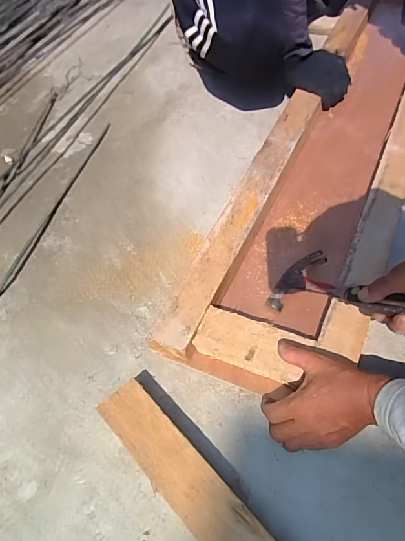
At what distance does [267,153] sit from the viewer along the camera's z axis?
2.271 feet

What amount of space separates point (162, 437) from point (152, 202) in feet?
1.46

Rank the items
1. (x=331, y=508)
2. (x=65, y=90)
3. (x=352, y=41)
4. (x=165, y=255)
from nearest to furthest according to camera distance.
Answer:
(x=331, y=508), (x=165, y=255), (x=352, y=41), (x=65, y=90)

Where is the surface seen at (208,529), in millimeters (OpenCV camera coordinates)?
(9, 265, 368)

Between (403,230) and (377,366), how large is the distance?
25.8 centimetres

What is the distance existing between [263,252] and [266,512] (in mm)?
366

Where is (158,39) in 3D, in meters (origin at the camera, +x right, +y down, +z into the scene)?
(-0.105, -0.629, 1.133)

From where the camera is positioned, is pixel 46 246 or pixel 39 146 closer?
pixel 46 246

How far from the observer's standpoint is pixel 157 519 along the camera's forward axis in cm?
41.7

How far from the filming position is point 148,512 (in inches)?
16.66

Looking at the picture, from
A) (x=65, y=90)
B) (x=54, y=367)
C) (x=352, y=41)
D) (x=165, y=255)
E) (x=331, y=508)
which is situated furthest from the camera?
(x=65, y=90)

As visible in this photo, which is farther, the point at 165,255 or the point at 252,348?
the point at 165,255

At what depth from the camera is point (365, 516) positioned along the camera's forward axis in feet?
1.25

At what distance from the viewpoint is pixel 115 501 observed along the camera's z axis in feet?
1.43

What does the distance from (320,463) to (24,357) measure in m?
0.43

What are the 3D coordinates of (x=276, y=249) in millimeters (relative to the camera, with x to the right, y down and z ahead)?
(126, -30, 606)

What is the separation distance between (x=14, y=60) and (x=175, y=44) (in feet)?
1.45

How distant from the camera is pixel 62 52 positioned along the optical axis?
1154 millimetres

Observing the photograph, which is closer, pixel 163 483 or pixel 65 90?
pixel 163 483

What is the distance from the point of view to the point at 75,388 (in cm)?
52.7

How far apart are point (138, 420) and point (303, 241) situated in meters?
0.36

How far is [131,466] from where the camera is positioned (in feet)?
1.49

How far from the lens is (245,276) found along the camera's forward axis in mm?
584
